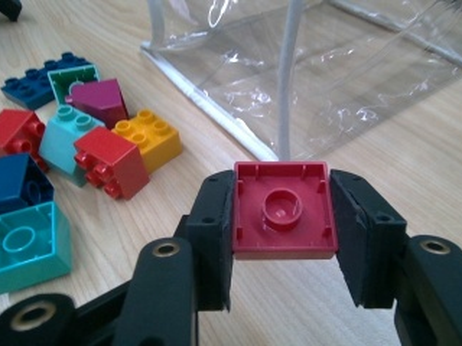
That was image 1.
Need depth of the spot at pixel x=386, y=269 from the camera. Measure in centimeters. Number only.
6.9

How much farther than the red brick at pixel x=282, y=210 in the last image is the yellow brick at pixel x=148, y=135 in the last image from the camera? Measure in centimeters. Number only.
10.3

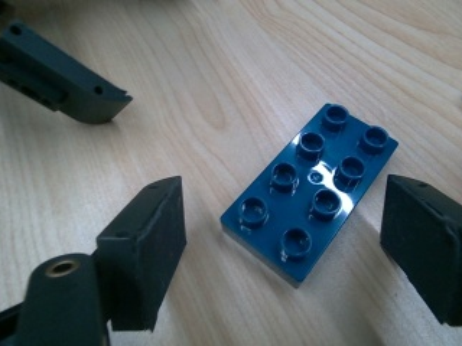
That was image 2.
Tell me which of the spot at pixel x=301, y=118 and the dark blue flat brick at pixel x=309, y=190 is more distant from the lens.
spot at pixel x=301, y=118

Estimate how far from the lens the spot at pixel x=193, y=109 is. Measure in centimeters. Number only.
13.6

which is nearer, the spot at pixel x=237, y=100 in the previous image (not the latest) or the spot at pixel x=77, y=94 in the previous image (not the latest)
spot at pixel x=77, y=94 in the previous image (not the latest)

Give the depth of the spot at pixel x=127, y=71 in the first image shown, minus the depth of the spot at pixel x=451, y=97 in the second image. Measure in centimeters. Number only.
15.2

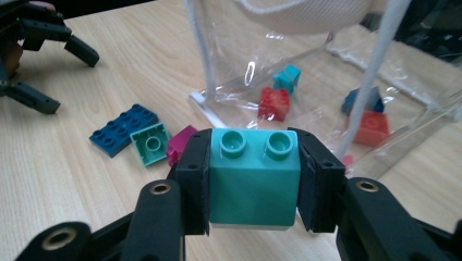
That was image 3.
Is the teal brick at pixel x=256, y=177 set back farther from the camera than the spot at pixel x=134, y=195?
nope

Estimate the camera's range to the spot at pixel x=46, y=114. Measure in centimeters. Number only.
26.4

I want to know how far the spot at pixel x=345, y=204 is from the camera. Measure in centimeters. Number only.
6.6

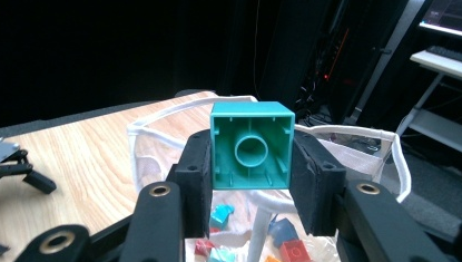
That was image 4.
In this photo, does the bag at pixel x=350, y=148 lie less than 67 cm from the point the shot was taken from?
yep

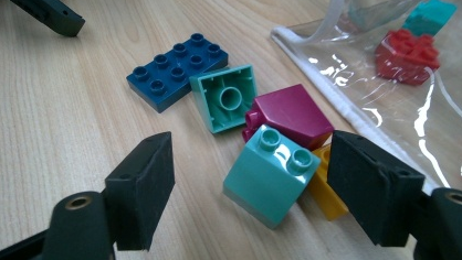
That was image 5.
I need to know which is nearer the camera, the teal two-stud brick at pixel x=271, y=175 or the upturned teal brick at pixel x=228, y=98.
teal two-stud brick

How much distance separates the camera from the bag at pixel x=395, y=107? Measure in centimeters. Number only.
16.2

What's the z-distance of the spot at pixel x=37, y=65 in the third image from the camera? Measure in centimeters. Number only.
32.4

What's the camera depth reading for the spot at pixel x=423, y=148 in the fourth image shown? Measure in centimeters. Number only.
178.0

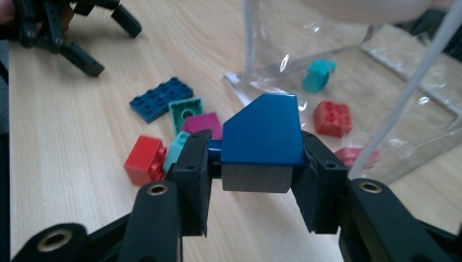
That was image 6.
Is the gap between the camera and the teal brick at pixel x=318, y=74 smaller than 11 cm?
nope

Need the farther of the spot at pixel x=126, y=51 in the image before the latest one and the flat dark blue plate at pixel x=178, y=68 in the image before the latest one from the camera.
spot at pixel x=126, y=51 in the image before the latest one

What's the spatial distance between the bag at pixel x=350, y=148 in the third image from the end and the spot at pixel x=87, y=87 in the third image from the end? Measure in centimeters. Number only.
144.5

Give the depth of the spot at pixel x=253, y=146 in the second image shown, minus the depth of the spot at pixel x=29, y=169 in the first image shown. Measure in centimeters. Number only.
-5.4

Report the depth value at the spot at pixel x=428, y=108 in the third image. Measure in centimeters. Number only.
29.2

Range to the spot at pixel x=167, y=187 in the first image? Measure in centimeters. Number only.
19.7

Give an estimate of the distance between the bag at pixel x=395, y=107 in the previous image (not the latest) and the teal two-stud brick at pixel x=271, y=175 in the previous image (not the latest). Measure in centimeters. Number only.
11.7

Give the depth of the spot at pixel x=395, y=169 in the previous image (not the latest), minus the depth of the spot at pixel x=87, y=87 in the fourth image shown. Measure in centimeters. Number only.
-128.5

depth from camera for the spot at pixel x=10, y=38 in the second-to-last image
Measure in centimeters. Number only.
17.8

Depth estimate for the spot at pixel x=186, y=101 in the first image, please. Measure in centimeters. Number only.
25.3

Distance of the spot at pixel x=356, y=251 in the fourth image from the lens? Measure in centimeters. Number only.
6.5

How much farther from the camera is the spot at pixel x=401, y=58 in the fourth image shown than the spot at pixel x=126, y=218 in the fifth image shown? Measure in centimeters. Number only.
157.6

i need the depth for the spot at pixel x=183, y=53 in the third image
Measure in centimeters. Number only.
35.7

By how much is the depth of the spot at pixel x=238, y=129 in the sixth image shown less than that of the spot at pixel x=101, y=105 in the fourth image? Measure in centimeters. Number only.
136.7

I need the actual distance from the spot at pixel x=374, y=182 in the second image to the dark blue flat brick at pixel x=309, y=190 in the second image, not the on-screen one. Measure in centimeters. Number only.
3.0

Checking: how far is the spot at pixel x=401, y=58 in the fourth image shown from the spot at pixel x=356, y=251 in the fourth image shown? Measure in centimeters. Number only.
200.7

